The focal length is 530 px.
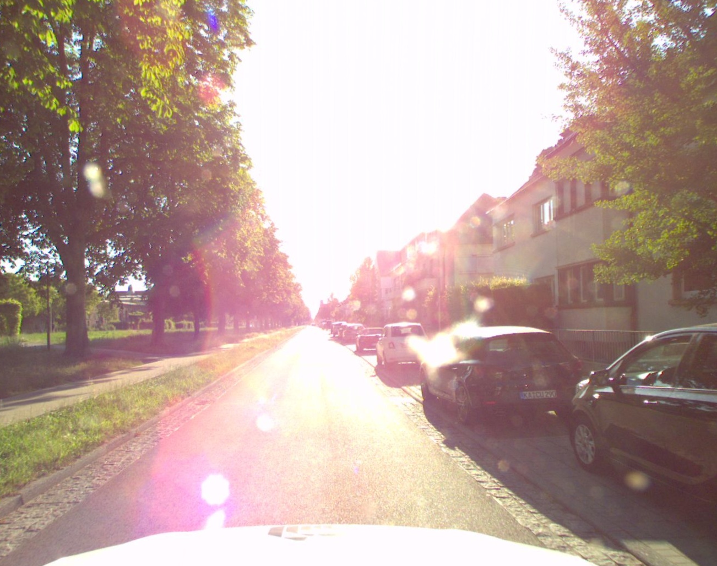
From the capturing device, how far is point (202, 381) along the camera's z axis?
13.6 metres

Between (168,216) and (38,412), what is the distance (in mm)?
16326

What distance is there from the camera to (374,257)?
8062 centimetres

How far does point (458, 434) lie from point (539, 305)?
41.9 feet

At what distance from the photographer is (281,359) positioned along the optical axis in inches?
892

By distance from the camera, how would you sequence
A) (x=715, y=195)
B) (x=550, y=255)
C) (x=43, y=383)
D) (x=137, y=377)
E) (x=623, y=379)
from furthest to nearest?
(x=550, y=255) → (x=137, y=377) → (x=43, y=383) → (x=715, y=195) → (x=623, y=379)

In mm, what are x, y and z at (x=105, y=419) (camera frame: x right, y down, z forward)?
(-3875, 2051, 7687)

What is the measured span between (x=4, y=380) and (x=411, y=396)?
9.13 metres

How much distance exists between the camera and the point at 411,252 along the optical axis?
5660 cm

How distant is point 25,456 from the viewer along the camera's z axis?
5623 mm

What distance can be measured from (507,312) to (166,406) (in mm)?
13162

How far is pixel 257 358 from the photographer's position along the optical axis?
24210 mm

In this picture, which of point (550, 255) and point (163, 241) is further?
point (163, 241)

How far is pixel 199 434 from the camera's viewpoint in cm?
743

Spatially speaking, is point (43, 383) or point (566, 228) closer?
point (43, 383)

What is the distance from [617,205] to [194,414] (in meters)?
8.61

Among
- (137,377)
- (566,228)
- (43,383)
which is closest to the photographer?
(43,383)

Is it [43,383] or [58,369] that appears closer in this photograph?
[43,383]

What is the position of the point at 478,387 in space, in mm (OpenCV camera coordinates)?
(1688, 1498, 7756)

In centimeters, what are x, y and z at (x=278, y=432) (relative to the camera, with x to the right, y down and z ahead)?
(-118, 215, 755)

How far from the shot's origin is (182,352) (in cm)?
2632

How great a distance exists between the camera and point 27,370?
552 inches

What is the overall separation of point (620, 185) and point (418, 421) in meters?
5.41
